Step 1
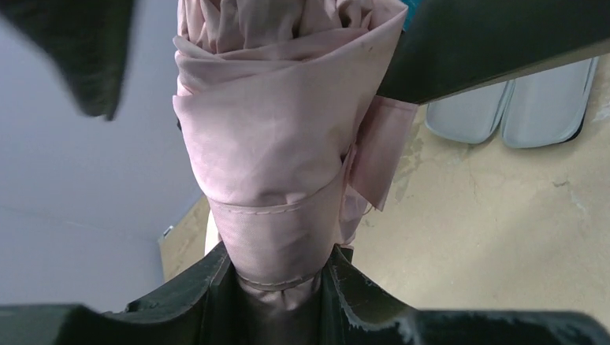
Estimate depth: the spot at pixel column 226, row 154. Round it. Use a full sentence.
The depth of the spot at pixel column 226, row 154 is 8 centimeters.

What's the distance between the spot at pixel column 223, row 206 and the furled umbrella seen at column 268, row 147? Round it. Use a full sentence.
The real-world distance between the spot at pixel column 223, row 206 and the furled umbrella seen at column 268, row 147 is approximately 2 centimeters.

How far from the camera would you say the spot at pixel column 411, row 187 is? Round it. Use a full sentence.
Along the camera's viewing axis, the spot at pixel column 411, row 187 is 46 centimeters out.

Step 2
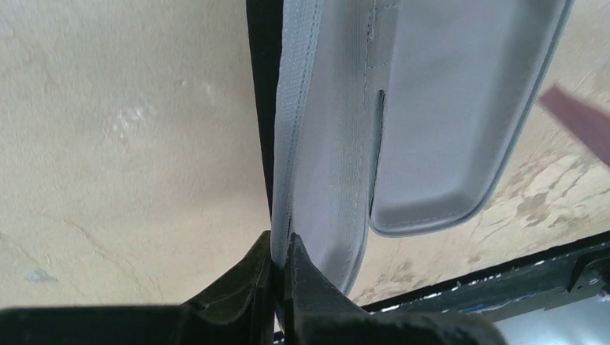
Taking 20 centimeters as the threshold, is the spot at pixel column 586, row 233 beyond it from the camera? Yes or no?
yes

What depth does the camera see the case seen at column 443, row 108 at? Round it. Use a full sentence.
The picture puts the case seen at column 443, row 108 at a depth of 19 centimeters.

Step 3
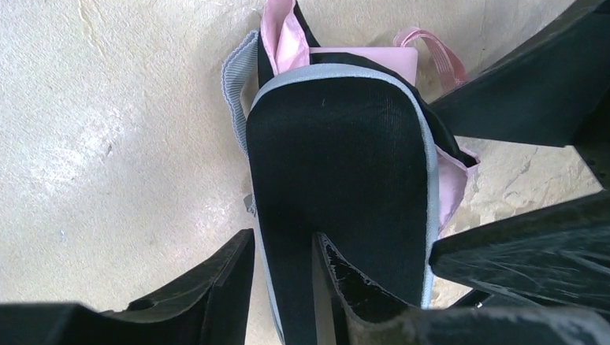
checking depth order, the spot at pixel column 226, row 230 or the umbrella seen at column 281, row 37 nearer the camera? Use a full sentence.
When the spot at pixel column 226, row 230 and the umbrella seen at column 281, row 37 are compared by distance to the camera, the closer is the umbrella seen at column 281, row 37.

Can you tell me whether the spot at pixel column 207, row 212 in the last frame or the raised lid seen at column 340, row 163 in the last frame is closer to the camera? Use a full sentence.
Of the spot at pixel column 207, row 212 in the last frame and the raised lid seen at column 340, row 163 in the last frame, the lower depth value goes to the raised lid seen at column 340, row 163 in the last frame.

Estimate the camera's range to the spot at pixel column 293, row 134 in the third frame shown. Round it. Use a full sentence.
The spot at pixel column 293, row 134 in the third frame shown appears at a camera distance of 14 centimeters.

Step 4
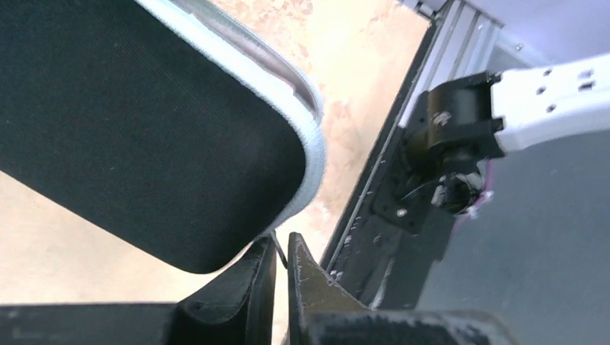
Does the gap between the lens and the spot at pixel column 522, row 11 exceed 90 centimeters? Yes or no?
no

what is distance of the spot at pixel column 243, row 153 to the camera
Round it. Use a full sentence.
The spot at pixel column 243, row 153 lies at roughly 12 centimeters from the camera.

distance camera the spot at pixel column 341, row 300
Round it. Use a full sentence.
In this image, the depth of the spot at pixel column 341, row 300 is roughly 8 centimeters.

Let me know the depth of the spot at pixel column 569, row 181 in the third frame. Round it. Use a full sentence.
The estimated depth of the spot at pixel column 569, row 181 in the third frame from the camera is 27 centimeters.

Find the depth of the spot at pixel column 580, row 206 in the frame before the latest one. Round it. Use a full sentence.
The camera is separated from the spot at pixel column 580, row 206 in the frame before the latest one by 9 centimeters.

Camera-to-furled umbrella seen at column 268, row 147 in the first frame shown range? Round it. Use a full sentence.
The depth at the furled umbrella seen at column 268, row 147 in the first frame shown is 8 centimeters.

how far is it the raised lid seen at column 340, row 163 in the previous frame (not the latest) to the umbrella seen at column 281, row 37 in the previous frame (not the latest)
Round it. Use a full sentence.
The 3D distance between the raised lid seen at column 340, row 163 in the previous frame (not the latest) and the umbrella seen at column 281, row 37 in the previous frame (not the latest) comes to 6 centimeters.

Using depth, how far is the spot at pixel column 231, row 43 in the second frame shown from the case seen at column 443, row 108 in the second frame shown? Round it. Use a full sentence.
As the crow flies, the spot at pixel column 231, row 43 in the second frame shown to the case seen at column 443, row 108 in the second frame shown is 12 centimeters.

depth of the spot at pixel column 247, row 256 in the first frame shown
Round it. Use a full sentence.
Seen from the camera, the spot at pixel column 247, row 256 in the first frame shown lies at a depth of 9 centimeters.

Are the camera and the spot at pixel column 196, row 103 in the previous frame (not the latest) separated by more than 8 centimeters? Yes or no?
yes

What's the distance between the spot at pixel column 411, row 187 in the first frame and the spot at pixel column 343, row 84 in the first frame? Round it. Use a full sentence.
The estimated distance from the spot at pixel column 343, row 84 in the first frame to the spot at pixel column 411, row 187 in the first frame is 41 centimeters.

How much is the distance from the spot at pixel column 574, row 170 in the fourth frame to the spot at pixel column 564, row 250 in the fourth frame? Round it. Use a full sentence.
The 3D distance between the spot at pixel column 574, row 170 in the fourth frame and the spot at pixel column 564, row 250 in the fourth frame comes to 13 centimeters.

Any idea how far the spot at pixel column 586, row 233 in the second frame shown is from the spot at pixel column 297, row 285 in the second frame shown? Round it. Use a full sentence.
The segment joining the spot at pixel column 586, row 233 in the second frame shown and the spot at pixel column 297, row 285 in the second frame shown has a length of 37 centimeters.

